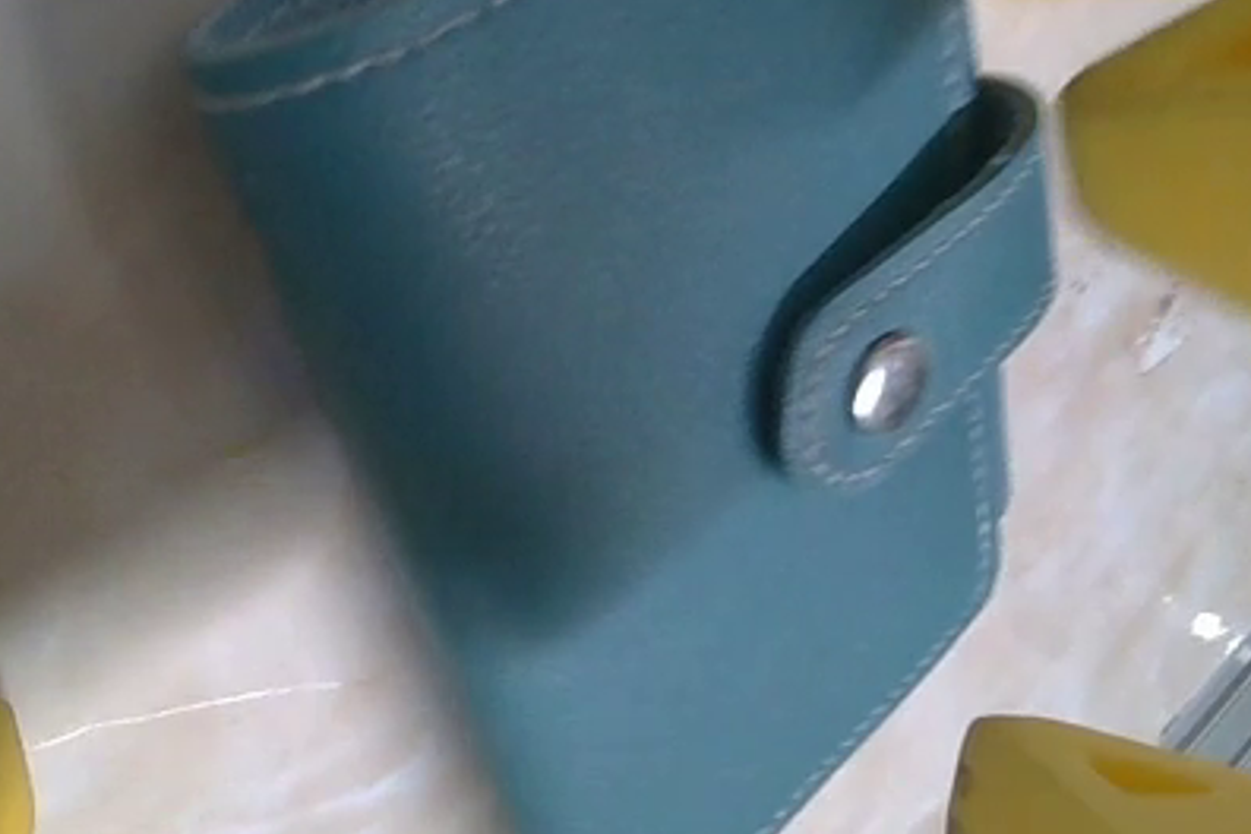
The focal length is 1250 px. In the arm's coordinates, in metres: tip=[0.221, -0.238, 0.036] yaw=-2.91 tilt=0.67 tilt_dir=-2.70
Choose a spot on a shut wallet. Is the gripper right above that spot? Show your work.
Shut wallet: pixel (598, 465)
Going straight down, the gripper lands at: (336, 637)
Gap right in the picture ≈ 0.014 m
Gap up in the picture ≈ 0.019 m
Picture right, in the arm's axes = (cos(yaw), sin(yaw)) = (cos(-2.91), sin(-2.91)) = (-0.973, -0.230)
Picture up, in the arm's axes = (-sin(yaw), cos(yaw)) = (0.230, -0.973)
Move = gap right * picture right + gap up * picture up = 0.014 * (-0.973, -0.230) + 0.019 * (0.230, -0.973) = (-0.009, -0.022) m
New position = tip + move = (0.221, -0.238) + (-0.009, -0.022) = (0.212, -0.260) m
Length of the move = sqrt((-0.009)^2 + (-0.022)^2) = 0.024 m
Lined up (within 0.02 m)? 0.024 >= 0.02, so no
